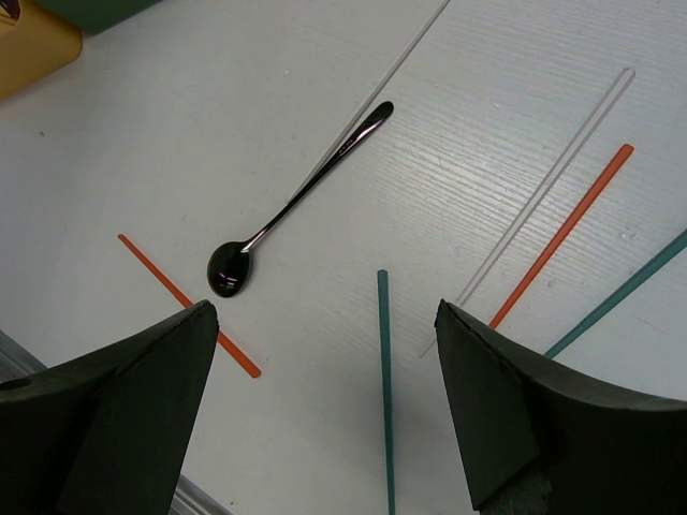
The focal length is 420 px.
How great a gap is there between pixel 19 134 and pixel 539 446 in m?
0.549

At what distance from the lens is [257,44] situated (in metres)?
0.350

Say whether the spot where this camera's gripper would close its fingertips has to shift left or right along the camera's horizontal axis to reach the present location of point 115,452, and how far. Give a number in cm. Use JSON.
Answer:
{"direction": "left", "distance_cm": 3.9}

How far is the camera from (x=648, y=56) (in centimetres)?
26.3

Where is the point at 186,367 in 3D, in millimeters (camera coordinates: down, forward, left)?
(30, 119, 45)

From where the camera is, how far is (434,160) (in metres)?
0.304

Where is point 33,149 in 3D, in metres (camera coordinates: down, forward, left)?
(-0.118, 0.430, 0.321)

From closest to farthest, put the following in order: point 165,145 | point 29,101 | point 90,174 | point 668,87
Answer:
point 668,87 < point 165,145 < point 90,174 < point 29,101

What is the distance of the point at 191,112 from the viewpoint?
1.212 feet

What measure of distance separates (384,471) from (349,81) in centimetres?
29.8

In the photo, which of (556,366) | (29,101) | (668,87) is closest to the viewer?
(556,366)

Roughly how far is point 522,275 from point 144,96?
1.186 feet

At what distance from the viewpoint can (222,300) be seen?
1.171ft

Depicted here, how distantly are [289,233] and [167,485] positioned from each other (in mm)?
244

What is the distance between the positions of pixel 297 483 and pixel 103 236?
0.287 m

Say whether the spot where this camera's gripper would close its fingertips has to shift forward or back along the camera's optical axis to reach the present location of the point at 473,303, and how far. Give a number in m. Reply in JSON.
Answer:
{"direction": "forward", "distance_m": 0.145}

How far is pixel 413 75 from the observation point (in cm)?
30.9

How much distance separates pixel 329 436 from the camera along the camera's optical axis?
0.326 meters

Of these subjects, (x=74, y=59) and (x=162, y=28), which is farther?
(x=74, y=59)

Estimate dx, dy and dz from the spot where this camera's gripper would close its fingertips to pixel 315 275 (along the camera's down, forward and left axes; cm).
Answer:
(-0.8, 18.2, 1.6)

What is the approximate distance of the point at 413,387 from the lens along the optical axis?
1.004 feet

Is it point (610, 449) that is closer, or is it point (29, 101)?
point (610, 449)

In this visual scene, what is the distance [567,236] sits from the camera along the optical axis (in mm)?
276

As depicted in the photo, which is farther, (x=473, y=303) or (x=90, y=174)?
(x=90, y=174)

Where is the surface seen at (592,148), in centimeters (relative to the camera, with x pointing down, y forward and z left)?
(-7.5, 27.2, -16.2)

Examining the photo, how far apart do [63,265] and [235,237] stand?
7.84 inches

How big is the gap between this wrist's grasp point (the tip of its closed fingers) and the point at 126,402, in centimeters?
7.5
